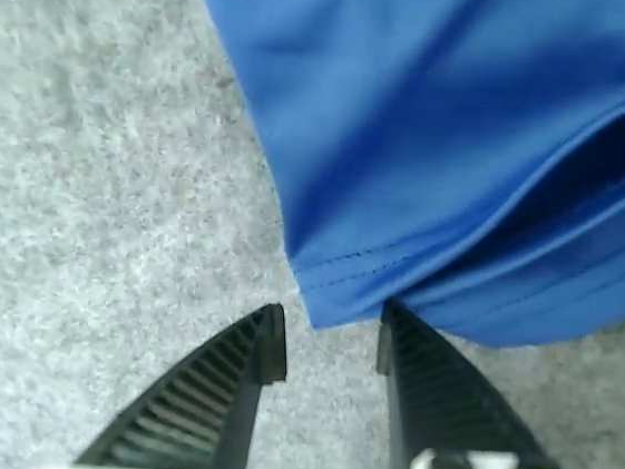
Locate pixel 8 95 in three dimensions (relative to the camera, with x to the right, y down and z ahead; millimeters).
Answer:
(-79, -36, 131)

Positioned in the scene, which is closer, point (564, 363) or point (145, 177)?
point (145, 177)

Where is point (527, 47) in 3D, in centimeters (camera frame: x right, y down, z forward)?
(5.1, -4.4, 11.9)

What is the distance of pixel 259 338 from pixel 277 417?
0.060m

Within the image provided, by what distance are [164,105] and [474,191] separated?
8.4 cm

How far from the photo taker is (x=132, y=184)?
0.457 feet

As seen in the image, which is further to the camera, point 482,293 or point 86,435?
point 86,435

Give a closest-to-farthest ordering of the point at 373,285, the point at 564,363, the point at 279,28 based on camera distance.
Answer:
the point at 279,28 < the point at 373,285 < the point at 564,363

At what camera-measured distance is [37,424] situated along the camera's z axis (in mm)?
168

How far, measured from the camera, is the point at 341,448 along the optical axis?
170mm

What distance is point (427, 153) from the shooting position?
0.418ft

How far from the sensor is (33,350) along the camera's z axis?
0.157 meters

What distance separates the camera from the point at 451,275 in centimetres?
13.5

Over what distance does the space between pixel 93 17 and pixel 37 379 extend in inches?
4.37

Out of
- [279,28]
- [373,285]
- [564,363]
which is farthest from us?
[564,363]

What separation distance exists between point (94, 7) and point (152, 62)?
0.018 m

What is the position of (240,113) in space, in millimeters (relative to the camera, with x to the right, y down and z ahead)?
(-19, -32, 133)

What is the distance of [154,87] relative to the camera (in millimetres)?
130

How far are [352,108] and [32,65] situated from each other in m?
0.082

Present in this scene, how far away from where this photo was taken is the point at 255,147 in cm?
13.6

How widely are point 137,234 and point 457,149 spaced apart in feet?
0.298

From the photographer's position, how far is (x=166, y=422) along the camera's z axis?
88mm

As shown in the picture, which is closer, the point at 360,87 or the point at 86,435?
the point at 360,87
